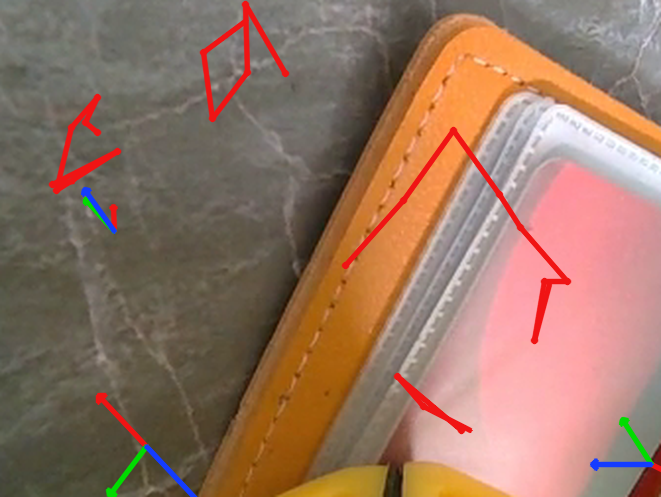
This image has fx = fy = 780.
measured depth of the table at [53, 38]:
6.2 cm
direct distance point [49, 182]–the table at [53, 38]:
1.2 cm
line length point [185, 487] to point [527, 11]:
6.7 cm
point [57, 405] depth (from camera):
7.6 cm
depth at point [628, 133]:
9.3 cm
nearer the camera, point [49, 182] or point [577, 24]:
point [49, 182]
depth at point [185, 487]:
8.8 cm
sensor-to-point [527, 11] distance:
8.8 cm
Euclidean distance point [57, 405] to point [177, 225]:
2.0 cm
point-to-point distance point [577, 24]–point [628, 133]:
1.5 cm
